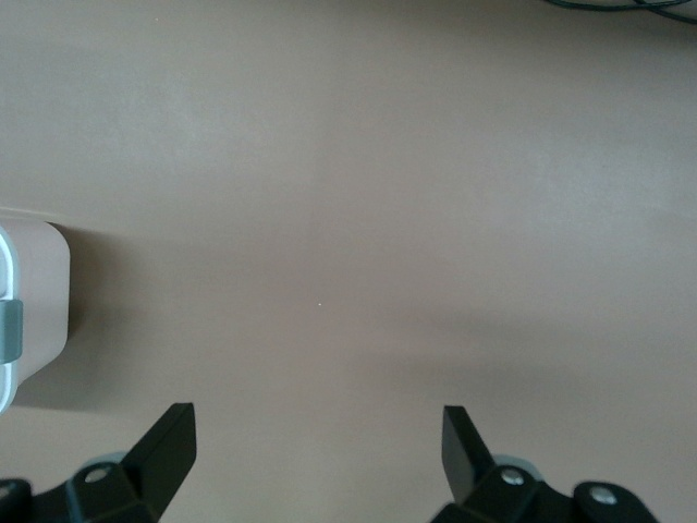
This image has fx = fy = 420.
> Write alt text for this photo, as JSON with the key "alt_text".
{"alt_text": "Two black gripper fingers above a plain pale surface, with a white container partly in view at the left edge and dark cables in the top right corner."}
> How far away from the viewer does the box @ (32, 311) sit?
It's 46.2 centimetres away.
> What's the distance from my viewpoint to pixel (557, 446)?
That's 62.5 centimetres.
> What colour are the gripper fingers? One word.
Black
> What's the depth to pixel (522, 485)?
The depth is 10.3 centimetres.
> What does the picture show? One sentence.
A mostly empty, pale surface is seen past two gripper fingers, with part of a rounded container at the left and some cables at the top right.
